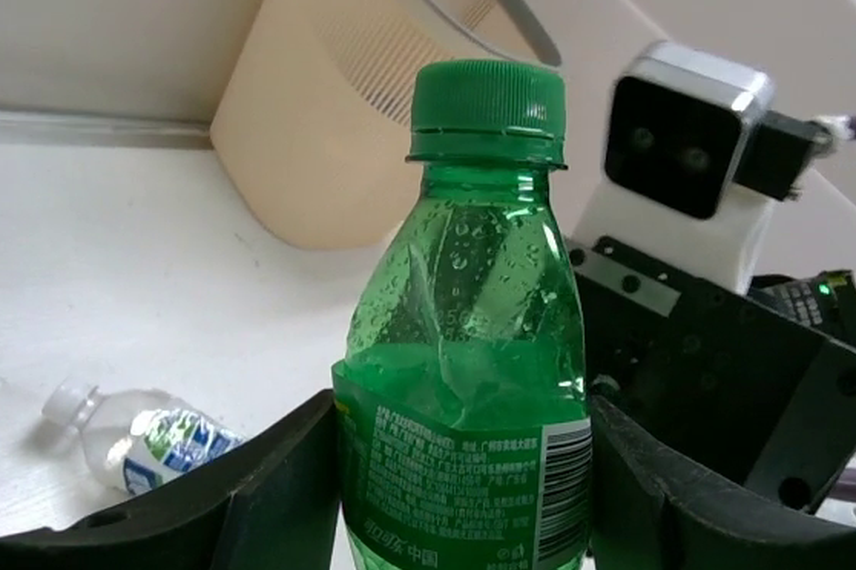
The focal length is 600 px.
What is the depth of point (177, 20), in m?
0.556
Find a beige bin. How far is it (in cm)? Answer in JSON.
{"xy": [310, 123], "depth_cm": 56.0}
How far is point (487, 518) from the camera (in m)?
0.107
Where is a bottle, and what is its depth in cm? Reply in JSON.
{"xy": [460, 383], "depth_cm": 10.8}
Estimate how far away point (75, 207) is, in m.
0.503
